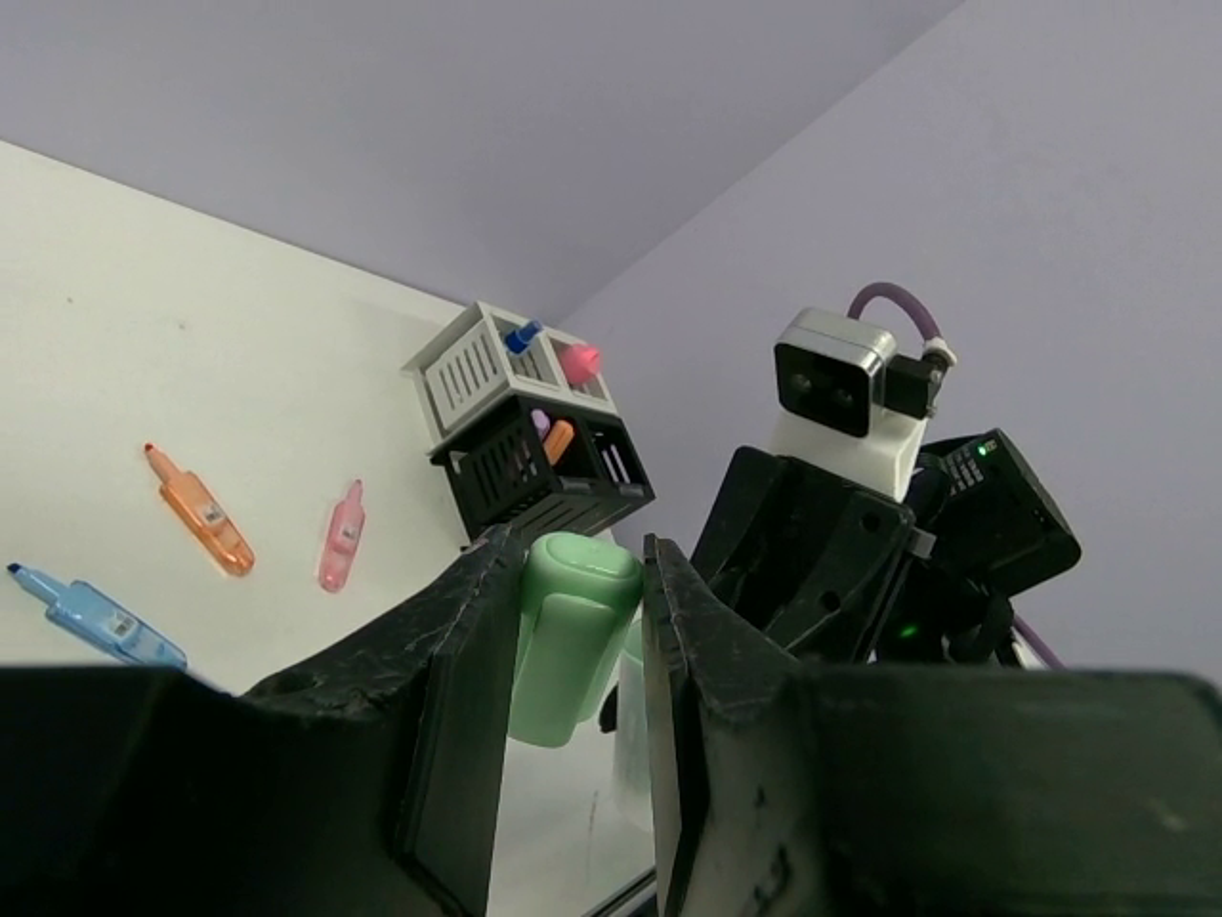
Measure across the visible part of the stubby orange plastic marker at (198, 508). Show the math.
Physical span ≈ 11.5 cm
Edge pixels: (145, 444), (249, 569)
Apparent span = √((249 - 145)² + (569 - 444)²) = 163 px
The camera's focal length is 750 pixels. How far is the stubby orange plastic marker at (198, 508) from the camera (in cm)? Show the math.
Distance = focal length × physical span / apparent span = 750 × 11.5 / 163 = 52.9 cm
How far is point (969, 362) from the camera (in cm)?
80.8
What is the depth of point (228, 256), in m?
0.696
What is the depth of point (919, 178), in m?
0.850
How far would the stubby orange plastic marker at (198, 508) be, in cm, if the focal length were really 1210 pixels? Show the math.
Distance = focal length × physical span / apparent span = 1210 × 11.5 / 163 = 85.4 cm
